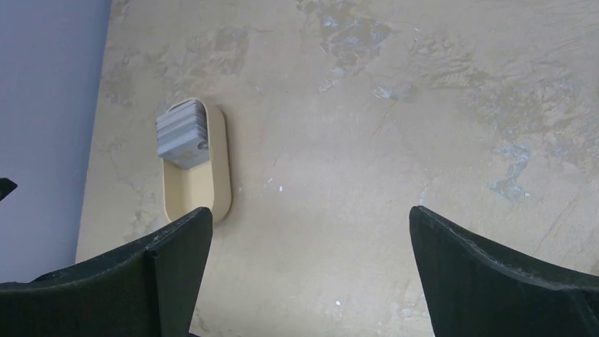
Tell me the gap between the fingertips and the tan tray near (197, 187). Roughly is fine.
17 inches

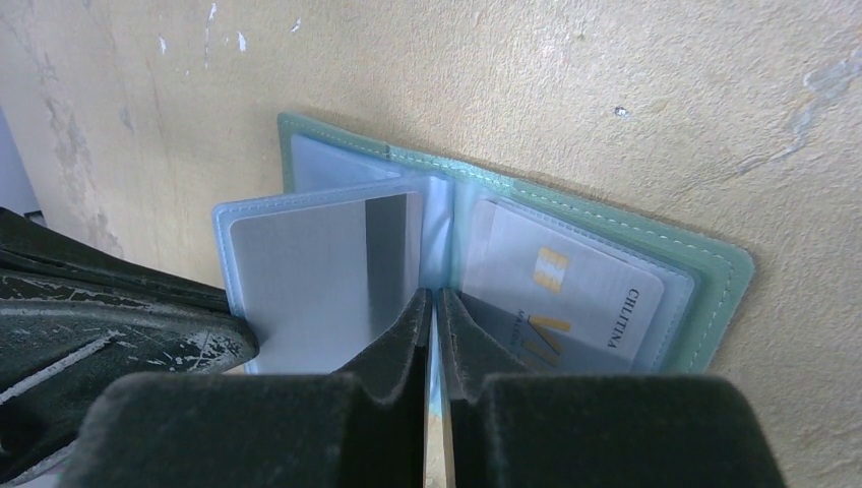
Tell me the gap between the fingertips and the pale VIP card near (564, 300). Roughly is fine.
2 inches

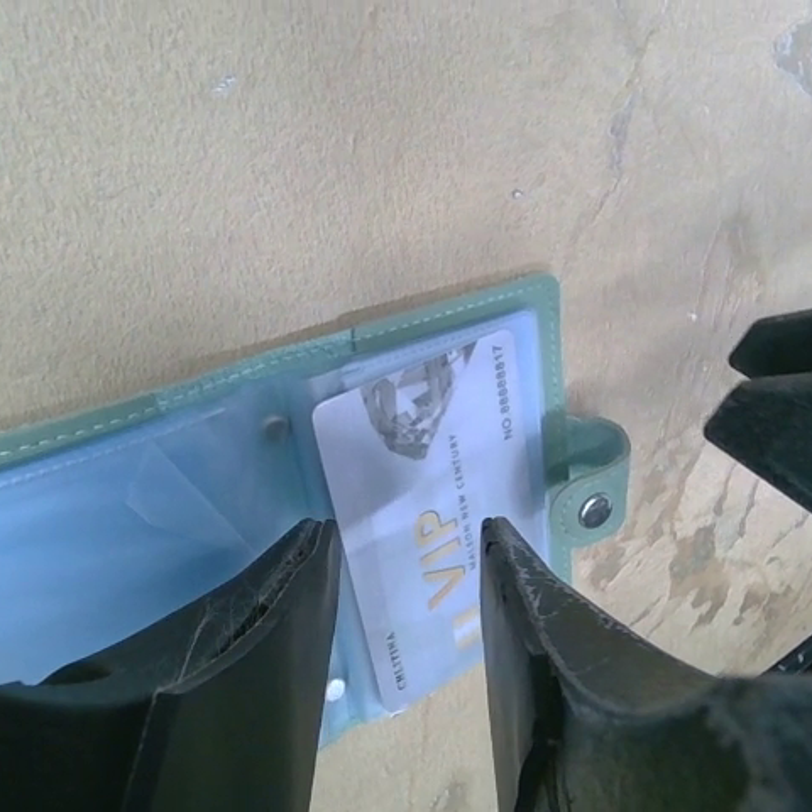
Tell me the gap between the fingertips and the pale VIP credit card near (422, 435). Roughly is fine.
1 inch

